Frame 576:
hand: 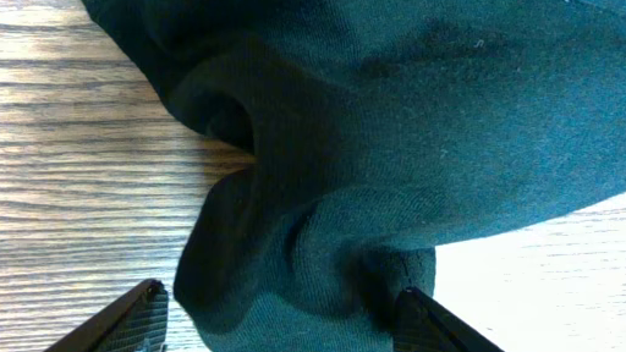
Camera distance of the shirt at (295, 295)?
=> 9.9 centimetres.
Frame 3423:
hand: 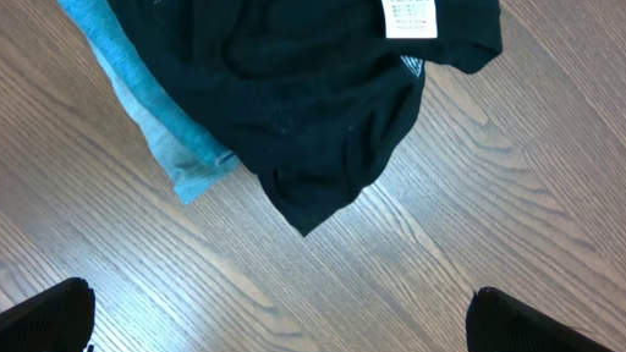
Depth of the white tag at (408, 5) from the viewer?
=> 18.7 centimetres.
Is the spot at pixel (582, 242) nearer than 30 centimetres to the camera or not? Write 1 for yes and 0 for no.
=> 0
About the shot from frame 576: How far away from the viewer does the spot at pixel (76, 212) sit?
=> 12.5 centimetres.
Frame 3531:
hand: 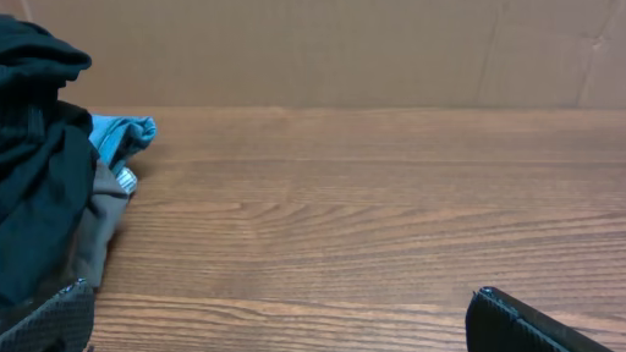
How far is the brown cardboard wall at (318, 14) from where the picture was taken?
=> 55.2 centimetres.
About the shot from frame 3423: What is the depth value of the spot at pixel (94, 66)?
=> 34.9 centimetres.
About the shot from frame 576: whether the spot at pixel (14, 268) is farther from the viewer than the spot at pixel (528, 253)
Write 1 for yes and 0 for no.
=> 0
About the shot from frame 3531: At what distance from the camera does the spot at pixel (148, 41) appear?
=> 57.2 centimetres.
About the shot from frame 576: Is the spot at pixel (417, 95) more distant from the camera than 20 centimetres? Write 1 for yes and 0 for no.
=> 0
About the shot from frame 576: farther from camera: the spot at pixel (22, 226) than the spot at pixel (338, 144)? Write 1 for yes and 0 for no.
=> 1
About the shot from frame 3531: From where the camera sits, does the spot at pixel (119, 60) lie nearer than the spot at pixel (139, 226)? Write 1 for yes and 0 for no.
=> 0
